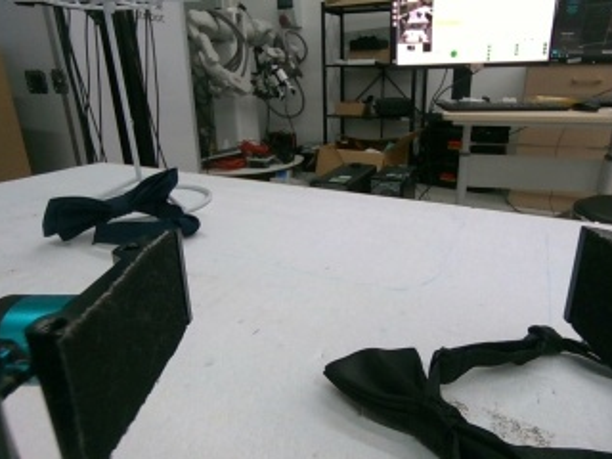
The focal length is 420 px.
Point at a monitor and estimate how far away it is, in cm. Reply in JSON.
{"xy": [452, 33], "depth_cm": 160.1}
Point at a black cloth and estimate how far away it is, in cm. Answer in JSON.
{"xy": [75, 215], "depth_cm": 35.0}
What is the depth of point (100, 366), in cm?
6.3
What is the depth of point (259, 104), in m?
3.430
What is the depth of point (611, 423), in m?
0.168
